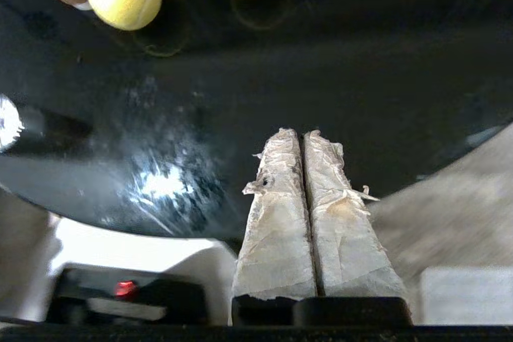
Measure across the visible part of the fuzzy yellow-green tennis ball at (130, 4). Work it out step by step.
Physical size ≈ 6.5 cm
Edge pixels: (90, 4), (160, 4)
Size in pixels = 160 − 90 = 70 px
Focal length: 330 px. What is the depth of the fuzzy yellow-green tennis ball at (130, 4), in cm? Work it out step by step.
Distance = focal length × physical size / size in pixels = 330 × 6.5 / 70 = 30.6 cm
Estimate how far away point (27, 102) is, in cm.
38.0
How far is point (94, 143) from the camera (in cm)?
35.1
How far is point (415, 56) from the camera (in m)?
0.293
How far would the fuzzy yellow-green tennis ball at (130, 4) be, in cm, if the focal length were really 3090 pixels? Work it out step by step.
Distance = focal length × physical size / size in pixels = 3090 × 6.5 / 70 = 286.9 cm
